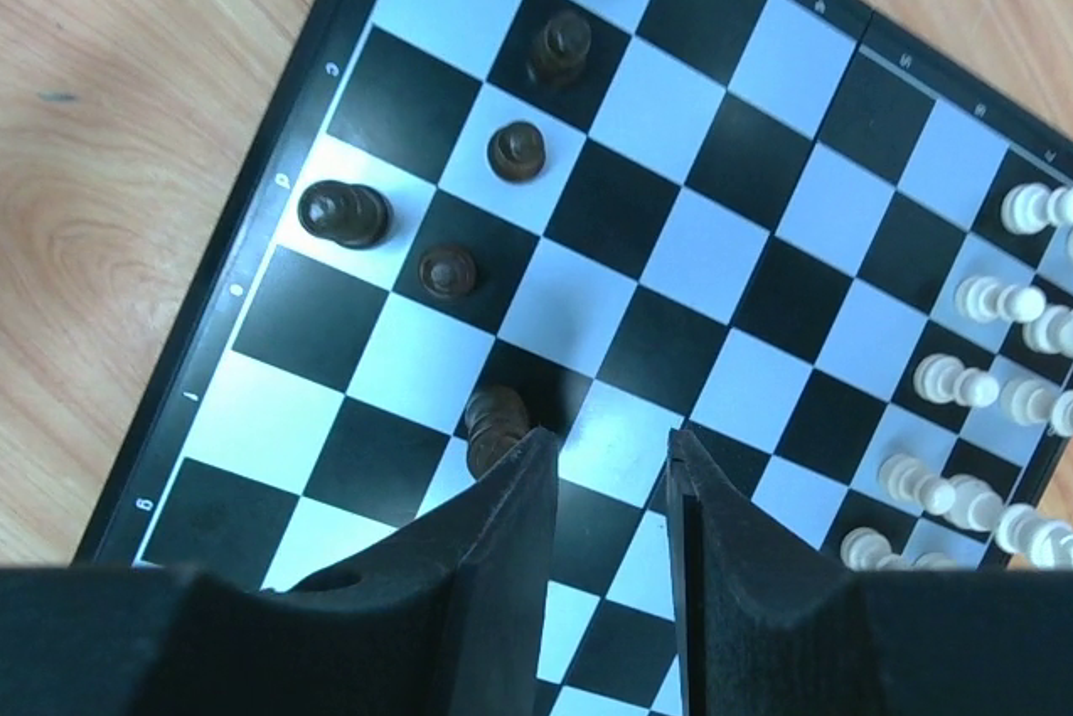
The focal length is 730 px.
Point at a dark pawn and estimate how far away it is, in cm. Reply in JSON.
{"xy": [346, 209], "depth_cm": 15.6}
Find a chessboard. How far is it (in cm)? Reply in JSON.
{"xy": [634, 189], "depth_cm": 21.2}
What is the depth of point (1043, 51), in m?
0.257
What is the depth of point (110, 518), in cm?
19.2
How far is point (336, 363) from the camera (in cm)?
20.0
